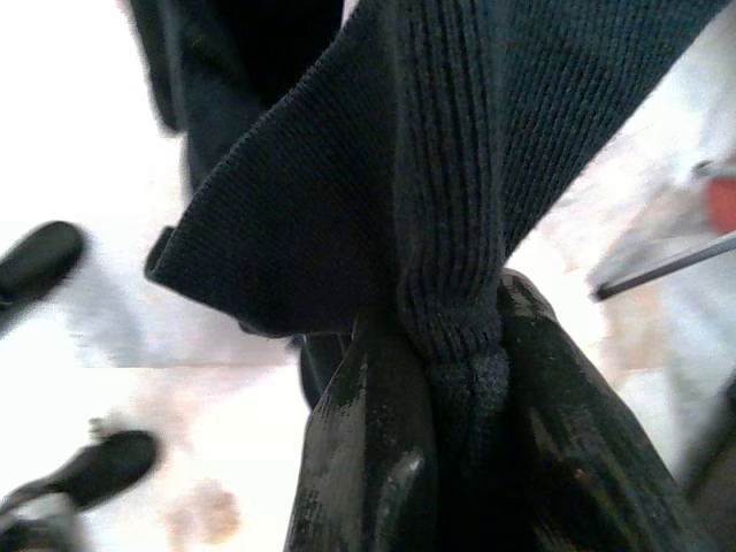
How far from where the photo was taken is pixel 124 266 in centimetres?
60.9

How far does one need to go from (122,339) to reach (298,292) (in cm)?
59.2

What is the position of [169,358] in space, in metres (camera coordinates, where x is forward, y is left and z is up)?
(0.620, 0.267, -0.118)

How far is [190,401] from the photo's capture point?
63.0cm

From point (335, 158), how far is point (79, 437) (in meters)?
0.650

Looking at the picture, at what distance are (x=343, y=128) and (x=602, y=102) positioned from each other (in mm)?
41

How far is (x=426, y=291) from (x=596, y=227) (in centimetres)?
96.1

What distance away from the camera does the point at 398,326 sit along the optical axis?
0.234 ft

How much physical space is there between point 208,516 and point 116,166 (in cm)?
49.1

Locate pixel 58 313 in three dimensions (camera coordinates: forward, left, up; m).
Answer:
(0.582, 0.392, -0.055)

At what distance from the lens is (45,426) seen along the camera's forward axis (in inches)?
22.37

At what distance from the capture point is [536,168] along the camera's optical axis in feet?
0.231

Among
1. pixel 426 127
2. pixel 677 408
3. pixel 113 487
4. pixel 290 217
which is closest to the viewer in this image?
pixel 426 127

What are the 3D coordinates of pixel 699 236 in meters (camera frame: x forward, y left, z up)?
(1.036, -0.741, 0.075)

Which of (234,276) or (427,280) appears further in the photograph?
(234,276)

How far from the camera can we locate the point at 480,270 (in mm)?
65

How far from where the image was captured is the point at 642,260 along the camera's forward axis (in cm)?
96.3

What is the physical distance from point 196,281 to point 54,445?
628mm

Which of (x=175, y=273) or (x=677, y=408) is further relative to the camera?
(x=677, y=408)

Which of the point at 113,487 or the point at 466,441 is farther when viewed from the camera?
the point at 113,487

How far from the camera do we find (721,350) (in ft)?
3.017

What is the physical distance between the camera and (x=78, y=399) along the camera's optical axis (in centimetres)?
58.3

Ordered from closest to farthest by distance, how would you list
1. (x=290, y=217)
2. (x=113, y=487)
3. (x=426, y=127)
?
1. (x=426, y=127)
2. (x=290, y=217)
3. (x=113, y=487)
